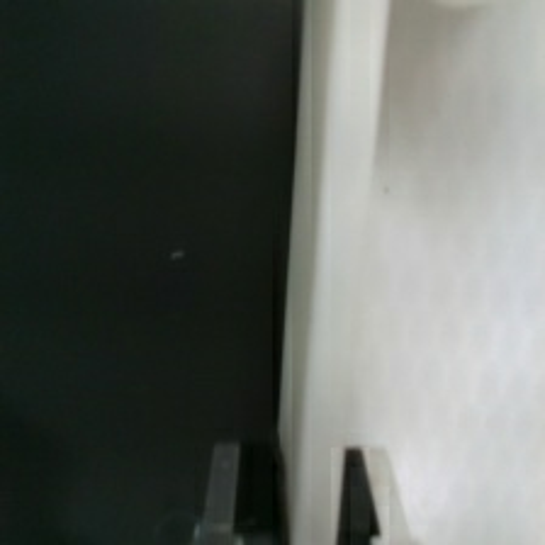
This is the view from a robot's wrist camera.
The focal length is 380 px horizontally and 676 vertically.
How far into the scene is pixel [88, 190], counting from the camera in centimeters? 12.8
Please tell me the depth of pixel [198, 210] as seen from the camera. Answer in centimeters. 12.7
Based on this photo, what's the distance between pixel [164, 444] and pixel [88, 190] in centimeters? 5.4
